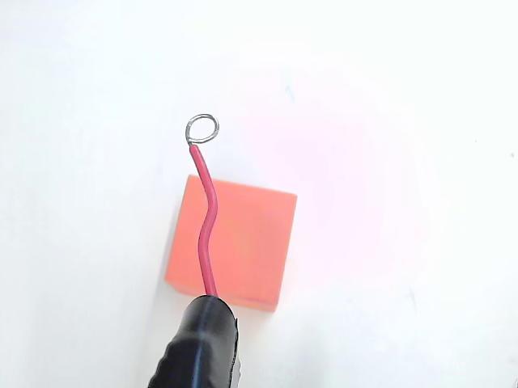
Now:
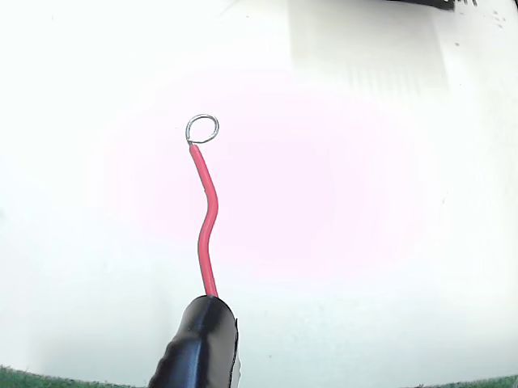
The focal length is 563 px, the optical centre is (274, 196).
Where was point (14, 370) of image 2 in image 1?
out of view
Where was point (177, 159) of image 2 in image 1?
out of view
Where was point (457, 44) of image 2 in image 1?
out of view
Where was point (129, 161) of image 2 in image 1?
out of view
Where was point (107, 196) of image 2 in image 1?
out of view
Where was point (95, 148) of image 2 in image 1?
out of view
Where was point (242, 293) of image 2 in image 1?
out of view
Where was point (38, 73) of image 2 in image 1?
[407, 368]
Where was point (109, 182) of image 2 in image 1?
out of view
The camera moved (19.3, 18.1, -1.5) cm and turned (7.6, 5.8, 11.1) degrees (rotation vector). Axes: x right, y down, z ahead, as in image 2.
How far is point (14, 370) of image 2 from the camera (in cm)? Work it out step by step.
Same point in image 1: out of view, so can't triangulate
Estimated depth ≈ 21.0 cm
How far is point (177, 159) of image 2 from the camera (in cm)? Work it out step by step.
Same point in image 1: out of view, so can't triangulate
Estimated depth ≈ 26.1 cm
